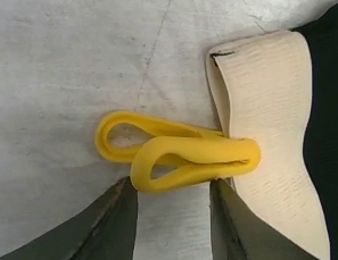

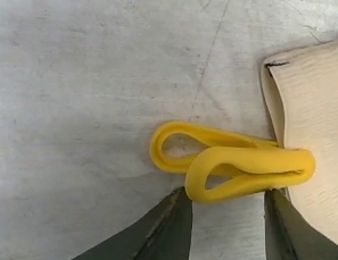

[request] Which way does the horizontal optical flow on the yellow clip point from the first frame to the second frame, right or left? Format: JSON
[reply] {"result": "right"}
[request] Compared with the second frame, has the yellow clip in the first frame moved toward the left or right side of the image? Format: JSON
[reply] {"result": "left"}
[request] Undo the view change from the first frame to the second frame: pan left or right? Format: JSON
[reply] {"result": "right"}
